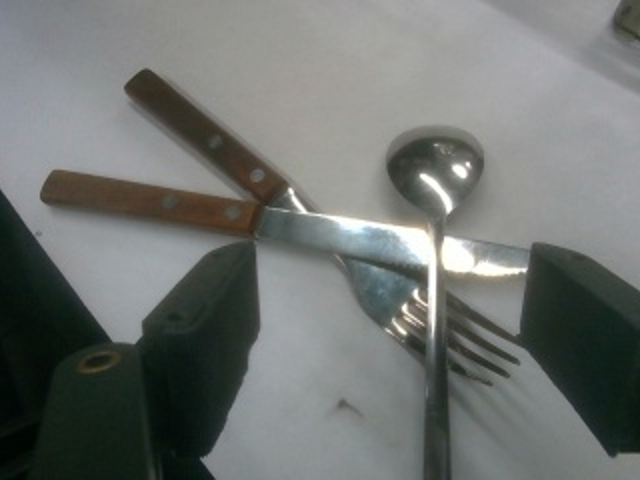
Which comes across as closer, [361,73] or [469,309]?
[469,309]

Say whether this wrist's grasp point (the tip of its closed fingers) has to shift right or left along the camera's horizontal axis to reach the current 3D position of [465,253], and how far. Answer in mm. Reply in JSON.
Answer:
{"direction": "right", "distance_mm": 33}

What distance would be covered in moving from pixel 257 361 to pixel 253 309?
6.4 cm

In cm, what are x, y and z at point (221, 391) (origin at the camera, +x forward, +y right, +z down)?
(7.9, -1.8, 2.7)

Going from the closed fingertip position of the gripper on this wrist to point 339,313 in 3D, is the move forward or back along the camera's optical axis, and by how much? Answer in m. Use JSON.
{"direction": "forward", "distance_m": 0.045}

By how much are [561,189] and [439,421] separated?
9.7 cm

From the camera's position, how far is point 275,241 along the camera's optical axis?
0.17 metres

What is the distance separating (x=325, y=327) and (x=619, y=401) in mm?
100

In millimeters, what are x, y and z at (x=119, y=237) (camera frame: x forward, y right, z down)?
(185, -83, -1)

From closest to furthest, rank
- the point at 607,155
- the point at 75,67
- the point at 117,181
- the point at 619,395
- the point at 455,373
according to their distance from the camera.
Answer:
the point at 619,395 < the point at 455,373 < the point at 607,155 < the point at 117,181 < the point at 75,67

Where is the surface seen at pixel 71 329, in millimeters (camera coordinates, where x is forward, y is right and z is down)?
(186, -102, 37)

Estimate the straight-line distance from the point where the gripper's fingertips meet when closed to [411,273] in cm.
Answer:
4.4

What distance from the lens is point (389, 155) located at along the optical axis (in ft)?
0.57

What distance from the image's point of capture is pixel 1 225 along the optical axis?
10.42 inches

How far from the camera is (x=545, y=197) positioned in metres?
0.16

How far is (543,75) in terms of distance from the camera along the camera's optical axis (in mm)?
181

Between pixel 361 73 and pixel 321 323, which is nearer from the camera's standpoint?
pixel 321 323

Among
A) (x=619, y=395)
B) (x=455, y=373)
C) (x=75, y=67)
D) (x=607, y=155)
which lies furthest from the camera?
(x=75, y=67)

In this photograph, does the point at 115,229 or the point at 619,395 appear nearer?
the point at 619,395

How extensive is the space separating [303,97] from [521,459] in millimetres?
165

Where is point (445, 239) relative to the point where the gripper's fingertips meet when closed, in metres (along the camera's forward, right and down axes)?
(0.040, 0.027, -0.007)

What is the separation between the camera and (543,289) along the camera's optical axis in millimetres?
87

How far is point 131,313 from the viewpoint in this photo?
17.1 centimetres

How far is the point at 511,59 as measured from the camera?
187 millimetres

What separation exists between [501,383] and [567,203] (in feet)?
0.24

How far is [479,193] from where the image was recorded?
0.17m

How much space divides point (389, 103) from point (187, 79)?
0.327 feet
